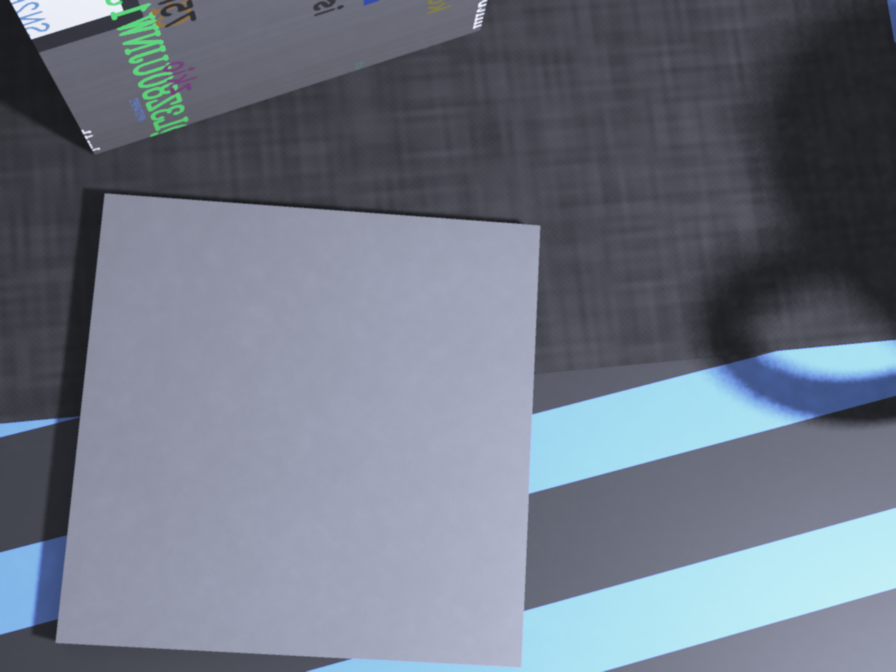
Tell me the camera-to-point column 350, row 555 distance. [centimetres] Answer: 29.2 cm
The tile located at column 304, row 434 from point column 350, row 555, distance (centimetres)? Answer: 2.8 cm
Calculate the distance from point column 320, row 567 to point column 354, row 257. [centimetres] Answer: 6.9 cm
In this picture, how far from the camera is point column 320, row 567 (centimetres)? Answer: 29.1 cm
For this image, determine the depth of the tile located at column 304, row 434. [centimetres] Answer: 29.7 cm
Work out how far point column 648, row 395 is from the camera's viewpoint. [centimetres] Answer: 31.1 cm
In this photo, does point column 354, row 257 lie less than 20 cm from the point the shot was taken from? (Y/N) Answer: N
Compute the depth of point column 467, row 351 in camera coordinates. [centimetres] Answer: 30.3 cm
